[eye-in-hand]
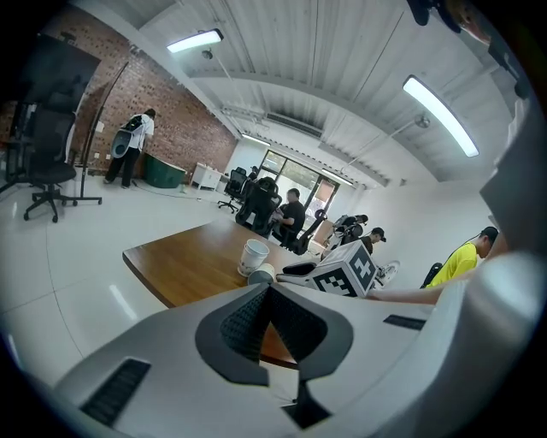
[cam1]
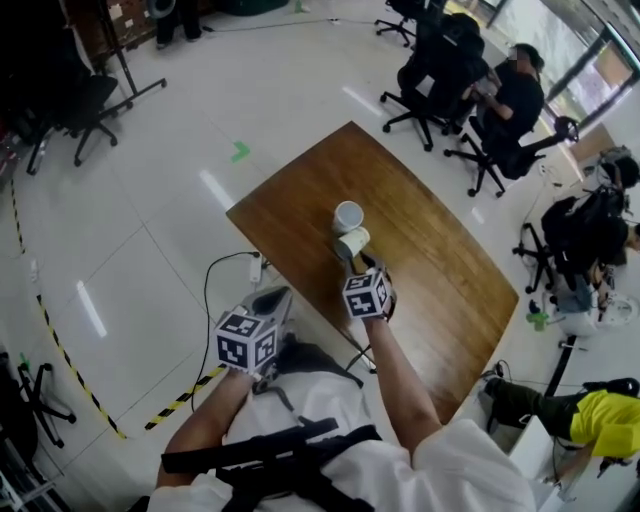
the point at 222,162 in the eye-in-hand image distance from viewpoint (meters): 5.10
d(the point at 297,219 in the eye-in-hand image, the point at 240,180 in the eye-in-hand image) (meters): 2.20
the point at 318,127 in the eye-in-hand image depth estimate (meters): 2.83
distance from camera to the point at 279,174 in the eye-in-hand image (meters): 4.70
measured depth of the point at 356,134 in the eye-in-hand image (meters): 2.27
